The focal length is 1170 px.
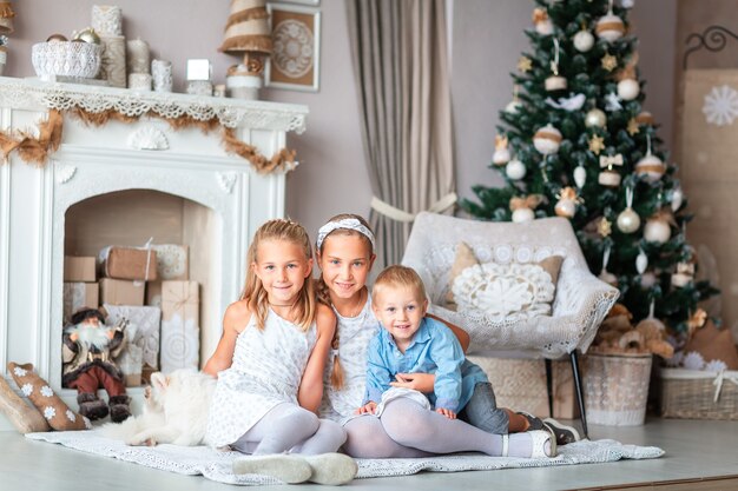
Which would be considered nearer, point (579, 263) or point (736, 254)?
point (579, 263)

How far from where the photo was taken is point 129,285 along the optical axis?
521cm

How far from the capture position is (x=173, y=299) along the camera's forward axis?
5324 millimetres

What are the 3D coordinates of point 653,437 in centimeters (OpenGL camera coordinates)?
(115, -78, -474)

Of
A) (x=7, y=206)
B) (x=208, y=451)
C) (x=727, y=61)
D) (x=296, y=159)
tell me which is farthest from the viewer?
(x=727, y=61)

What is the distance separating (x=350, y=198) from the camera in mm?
5820

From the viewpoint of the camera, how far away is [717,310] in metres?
6.39

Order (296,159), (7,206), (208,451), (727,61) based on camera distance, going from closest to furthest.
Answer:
1. (208,451)
2. (7,206)
3. (296,159)
4. (727,61)

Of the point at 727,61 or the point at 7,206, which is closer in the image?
the point at 7,206

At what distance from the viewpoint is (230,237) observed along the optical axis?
17.2 feet

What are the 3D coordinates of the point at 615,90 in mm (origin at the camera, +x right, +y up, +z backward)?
(1211, 763, -5746)

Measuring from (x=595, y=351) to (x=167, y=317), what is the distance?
194 centimetres

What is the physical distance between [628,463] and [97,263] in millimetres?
2585

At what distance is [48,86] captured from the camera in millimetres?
4723

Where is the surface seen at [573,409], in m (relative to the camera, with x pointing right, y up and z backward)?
(0.94, -0.76, -5.40)

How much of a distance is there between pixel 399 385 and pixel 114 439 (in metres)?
1.05

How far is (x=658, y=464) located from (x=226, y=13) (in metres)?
2.90

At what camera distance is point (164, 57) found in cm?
529

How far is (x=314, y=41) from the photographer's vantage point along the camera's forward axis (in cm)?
568

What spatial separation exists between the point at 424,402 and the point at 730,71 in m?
3.73

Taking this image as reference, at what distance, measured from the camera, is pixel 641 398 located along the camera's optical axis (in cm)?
525

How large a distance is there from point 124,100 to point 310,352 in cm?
167

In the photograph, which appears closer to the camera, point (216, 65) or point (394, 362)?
point (394, 362)
